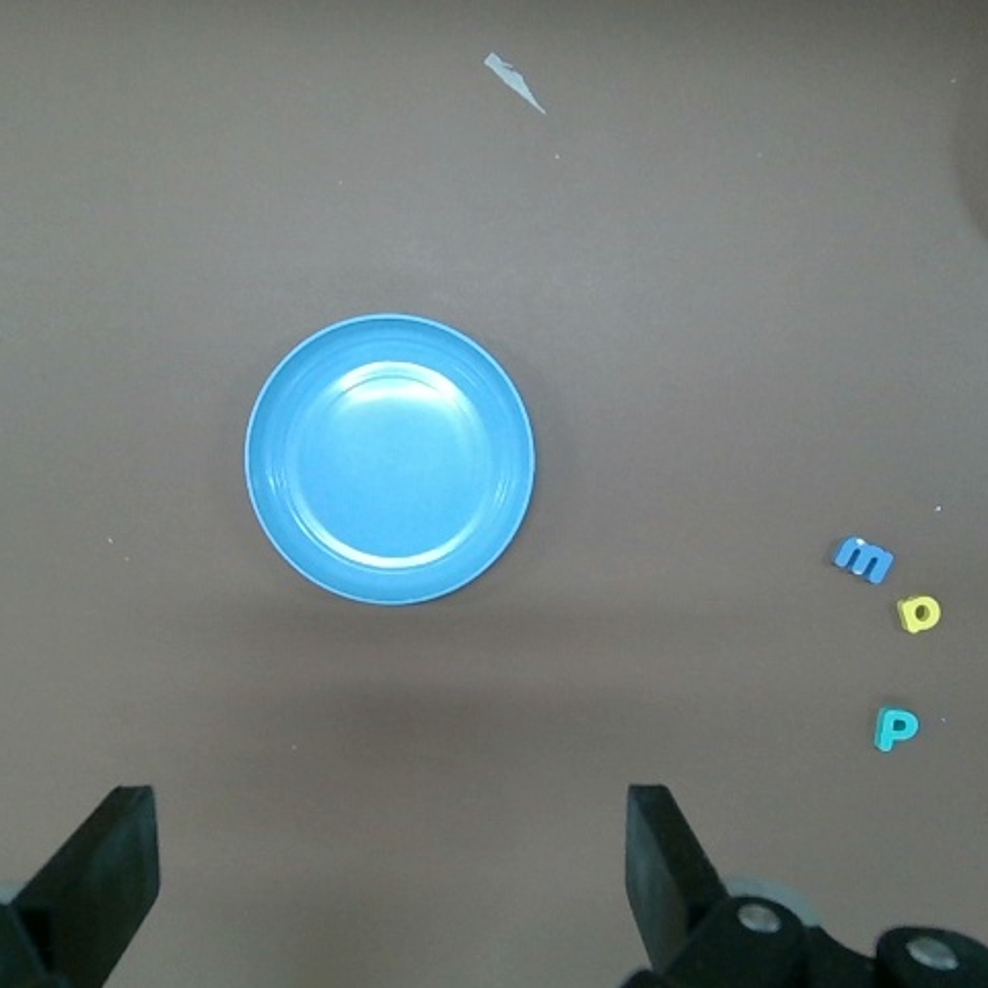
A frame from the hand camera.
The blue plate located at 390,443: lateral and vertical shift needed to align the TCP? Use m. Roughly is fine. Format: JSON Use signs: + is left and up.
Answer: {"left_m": 0.03, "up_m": 0.07}
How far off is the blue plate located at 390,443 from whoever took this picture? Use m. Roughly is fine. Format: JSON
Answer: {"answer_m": 0.56}
